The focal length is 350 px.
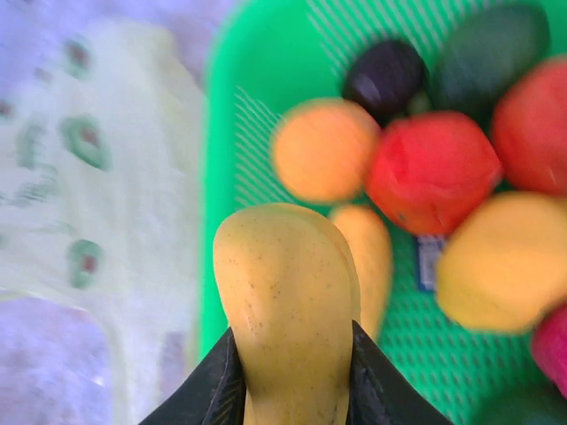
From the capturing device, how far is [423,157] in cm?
19.1

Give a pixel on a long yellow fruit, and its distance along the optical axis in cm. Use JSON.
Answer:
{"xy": [283, 274], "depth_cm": 7.9}

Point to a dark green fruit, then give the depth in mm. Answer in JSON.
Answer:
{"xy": [492, 44], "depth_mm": 202}

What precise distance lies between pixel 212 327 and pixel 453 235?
14.6 centimetres

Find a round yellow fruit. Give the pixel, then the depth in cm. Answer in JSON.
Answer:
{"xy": [505, 261], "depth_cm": 17.2}

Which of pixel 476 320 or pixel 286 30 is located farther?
pixel 286 30

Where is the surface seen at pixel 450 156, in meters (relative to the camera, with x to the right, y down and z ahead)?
(0.088, -0.031, 0.186)

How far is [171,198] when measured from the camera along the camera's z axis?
335 millimetres

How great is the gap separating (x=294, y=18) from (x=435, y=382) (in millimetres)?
261

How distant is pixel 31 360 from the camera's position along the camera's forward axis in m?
0.394

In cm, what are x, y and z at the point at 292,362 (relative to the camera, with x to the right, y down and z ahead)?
(0.1, 3.3, 7.6)

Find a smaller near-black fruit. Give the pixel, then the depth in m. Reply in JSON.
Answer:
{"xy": [383, 75], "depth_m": 0.226}

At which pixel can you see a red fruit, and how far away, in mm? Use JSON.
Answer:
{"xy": [432, 173], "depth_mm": 188}

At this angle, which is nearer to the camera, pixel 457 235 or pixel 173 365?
pixel 457 235

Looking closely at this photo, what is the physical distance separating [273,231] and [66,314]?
1.323 feet

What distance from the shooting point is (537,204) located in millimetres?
178

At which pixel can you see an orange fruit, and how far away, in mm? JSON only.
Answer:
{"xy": [324, 150], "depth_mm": 217}

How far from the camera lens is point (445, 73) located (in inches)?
8.57

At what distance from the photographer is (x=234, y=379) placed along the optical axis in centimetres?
7.3

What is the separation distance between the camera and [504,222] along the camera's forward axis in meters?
0.179

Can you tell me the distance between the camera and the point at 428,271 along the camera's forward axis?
0.234 metres

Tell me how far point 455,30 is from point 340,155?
111 mm

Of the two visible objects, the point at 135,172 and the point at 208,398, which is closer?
the point at 208,398
